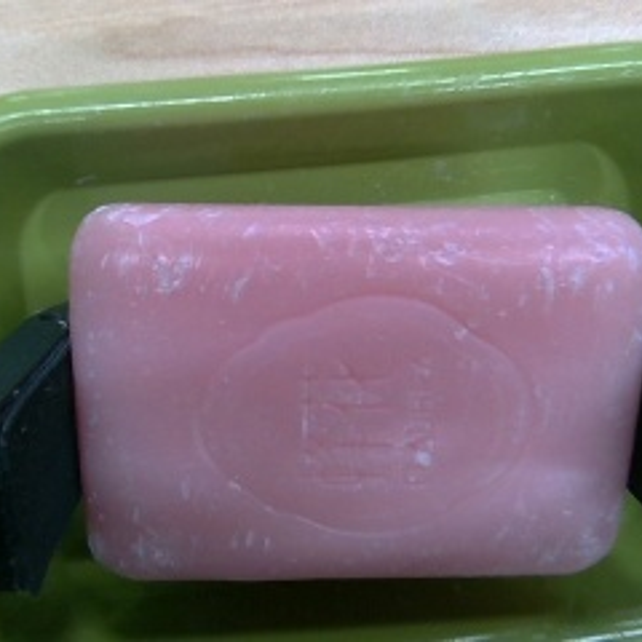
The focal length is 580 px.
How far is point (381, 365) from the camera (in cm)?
7.2
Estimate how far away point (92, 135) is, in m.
0.084
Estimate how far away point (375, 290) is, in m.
0.070
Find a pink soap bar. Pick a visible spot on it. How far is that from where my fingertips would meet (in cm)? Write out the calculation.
Where the fingertips would meet: at (338, 331), depth ≈ 11.2 cm
Pink soap bar: at (362, 389), depth ≈ 7.3 cm
Ahead = object depth - fingertip depth = 7.3 - 11.2 = -3.9 cm
Right of the fingertips ≈ 0.0 cm
Down from the fingertips ≈ 0.6 cm
Distance = √(ahead² + right² + down²) = √((-3.9)² + 0.0² + 0.6²) = 3.9 cm
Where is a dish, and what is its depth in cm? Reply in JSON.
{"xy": [322, 148], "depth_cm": 9.6}
